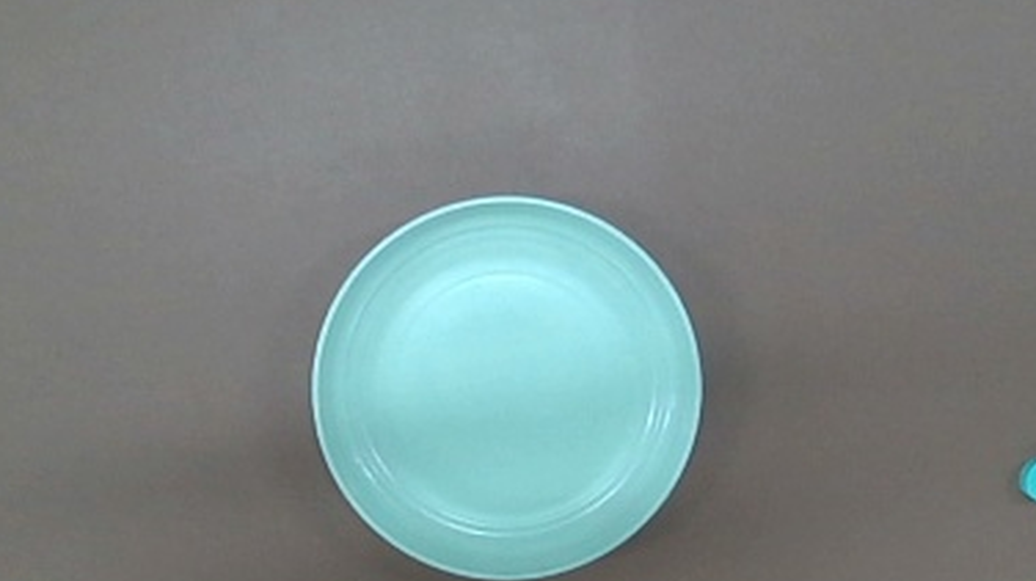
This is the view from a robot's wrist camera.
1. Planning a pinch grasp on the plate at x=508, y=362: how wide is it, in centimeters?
Approximately 19.7 cm
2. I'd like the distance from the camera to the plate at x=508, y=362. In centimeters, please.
Approximately 56.0 cm
